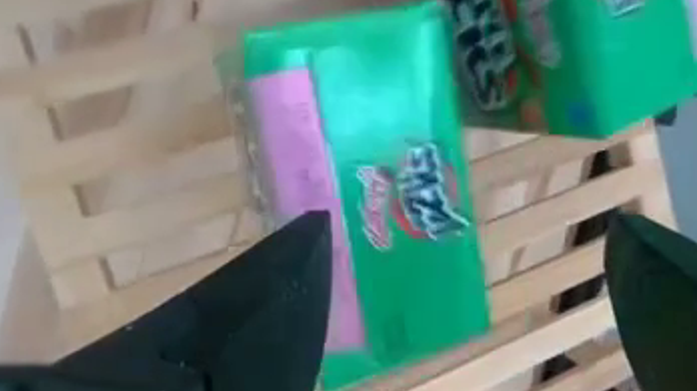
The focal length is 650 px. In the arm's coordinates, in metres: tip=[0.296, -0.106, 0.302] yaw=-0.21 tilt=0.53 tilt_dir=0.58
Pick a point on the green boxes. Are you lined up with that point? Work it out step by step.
Green boxes: at (403, 243)
Going straight down, the gripper lands at: (406, 218)
Error right in the picture ≈ 0.000 m
Error up in the picture ≈ -0.005 m
Picture right, in the arm's axes = (cos(yaw), sin(yaw)) = (cos(-0.21), sin(-0.21)) = (0.978, -0.208)
Picture up, in the arm's axes = (-sin(yaw), cos(yaw)) = (0.208, 0.978)
Move = error right × picture right + error up × picture up = 0.000 × (0.978, -0.208) + (-0.005) × (0.208, 0.978) = (-0.001, -0.005) m
Goal = tip + move = (0.296, -0.106) + (-0.001, -0.005) = (0.295, -0.111) m
Length of the move = √((-0.001)² + (-0.005)²) = 0.005 m
Lined up (within 0.02 m)? 0.005 < 0.02, so yes
